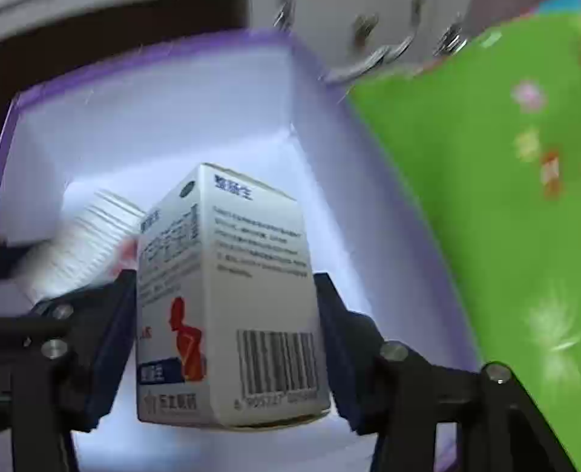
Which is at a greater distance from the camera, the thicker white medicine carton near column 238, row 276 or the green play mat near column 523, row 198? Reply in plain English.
The green play mat, by depth.

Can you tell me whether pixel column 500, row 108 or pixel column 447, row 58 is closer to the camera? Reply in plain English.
Closer: pixel column 500, row 108

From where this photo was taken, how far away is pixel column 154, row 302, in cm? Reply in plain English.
Estimated at 9.8 centimetres.

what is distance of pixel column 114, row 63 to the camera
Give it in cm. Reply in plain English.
Depth: 23.2 centimetres.

